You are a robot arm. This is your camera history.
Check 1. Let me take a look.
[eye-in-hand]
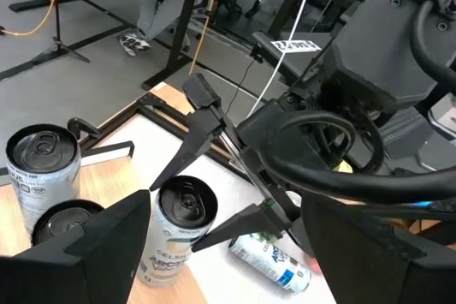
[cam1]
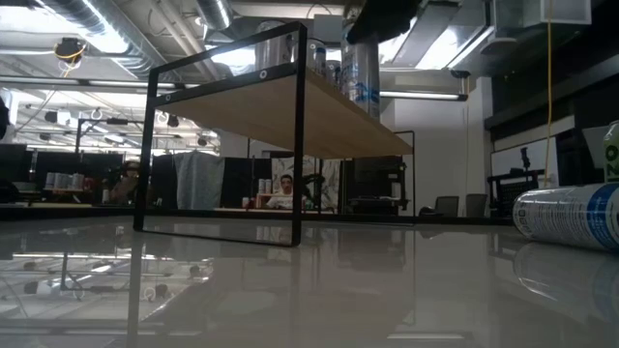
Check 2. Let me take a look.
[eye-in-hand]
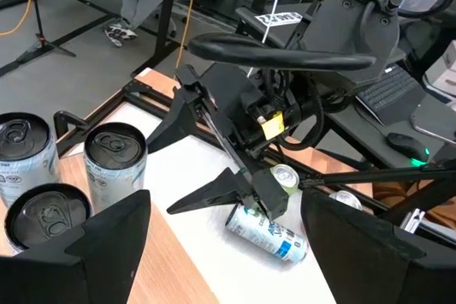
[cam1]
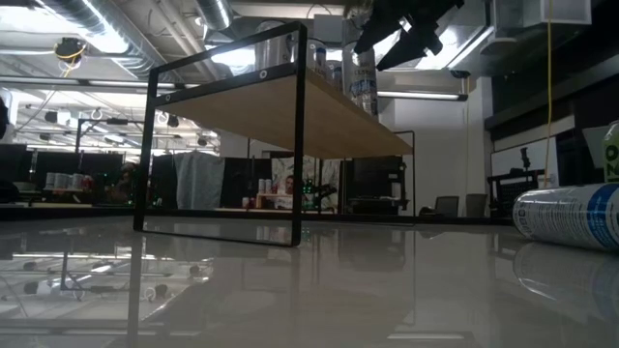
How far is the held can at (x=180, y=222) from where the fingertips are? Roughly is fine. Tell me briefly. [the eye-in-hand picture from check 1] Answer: Roughly 13 cm.
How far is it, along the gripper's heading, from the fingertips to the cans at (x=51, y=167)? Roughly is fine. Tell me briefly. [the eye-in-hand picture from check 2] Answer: 12 cm along the approach axis.
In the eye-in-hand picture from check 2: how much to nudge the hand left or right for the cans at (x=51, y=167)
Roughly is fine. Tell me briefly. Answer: For the cans at (x=51, y=167): 14 cm left.
